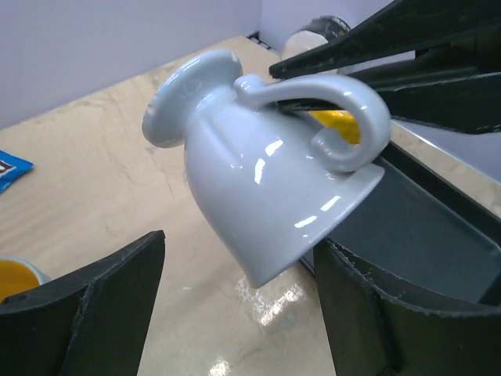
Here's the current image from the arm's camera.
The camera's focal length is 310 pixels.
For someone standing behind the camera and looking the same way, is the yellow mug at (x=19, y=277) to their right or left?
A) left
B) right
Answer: A
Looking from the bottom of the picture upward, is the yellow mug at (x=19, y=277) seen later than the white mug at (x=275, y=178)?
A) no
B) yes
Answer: A
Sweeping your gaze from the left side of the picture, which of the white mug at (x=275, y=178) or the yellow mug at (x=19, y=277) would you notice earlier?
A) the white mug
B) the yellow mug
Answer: B
